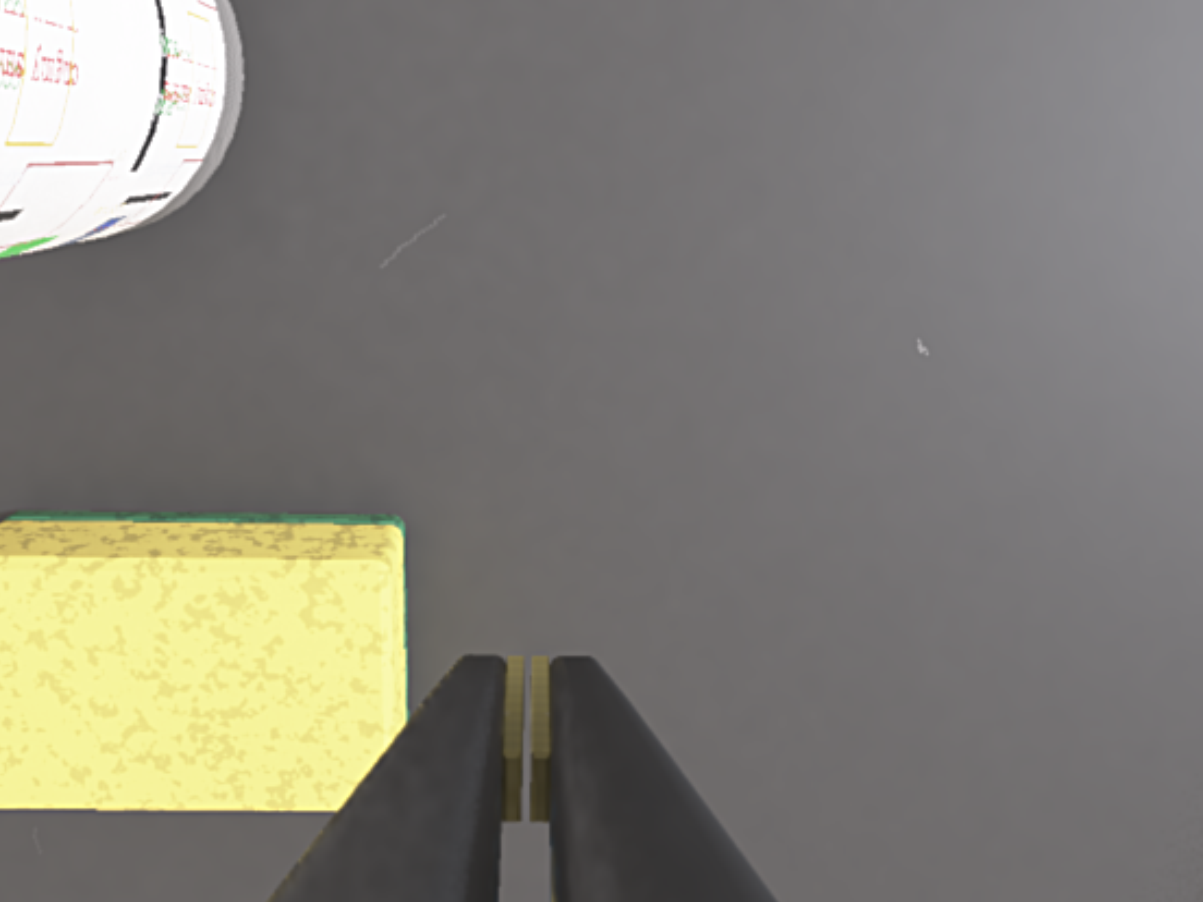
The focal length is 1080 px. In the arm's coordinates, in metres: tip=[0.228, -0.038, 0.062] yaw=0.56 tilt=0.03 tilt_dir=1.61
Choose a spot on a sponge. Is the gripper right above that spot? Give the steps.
Sponge: at (181, 656)
Spot straight below the gripper: (522, 432)
Offset right in the image ~ -0.069 m
Offset up in the image ~ -0.040 m
Image right, in the arm's axes = (cos(yaw), sin(yaw)) = (cos(0.56), sin(0.56)) = (0.847, 0.531)
Image up, in the arm's axes = (-sin(yaw), cos(yaw)) = (-0.531, 0.847)
Move = offset right * image right + offset up * image up = -0.069 * (0.847, 0.531) + (-0.040) * (-0.531, 0.847) = (-0.037, -0.071) m
Goal = tip + move = (0.228, -0.038) + (-0.037, -0.071) = (0.191, -0.109) m
Distance to move = sqrt((-0.037)**2 + (-0.071)**2) = 0.080 m
Lined up (within 0.02 m)? 0.080 >= 0.02, so no
